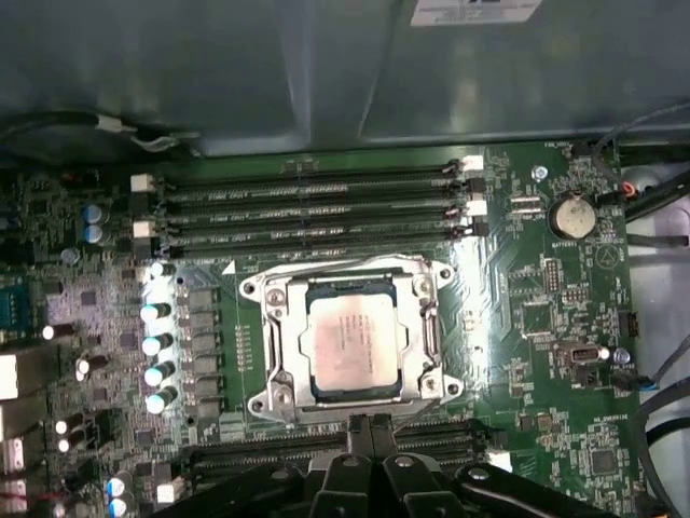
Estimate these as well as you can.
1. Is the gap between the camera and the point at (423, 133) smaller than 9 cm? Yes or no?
no
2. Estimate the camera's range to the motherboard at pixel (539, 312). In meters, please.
0.214 m
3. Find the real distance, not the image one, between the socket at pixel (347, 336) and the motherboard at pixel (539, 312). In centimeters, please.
9.8 cm
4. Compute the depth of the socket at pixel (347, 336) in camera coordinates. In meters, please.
0.199 m
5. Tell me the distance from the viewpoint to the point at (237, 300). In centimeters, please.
20.4 cm
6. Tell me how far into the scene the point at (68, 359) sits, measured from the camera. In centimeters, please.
19.9 cm
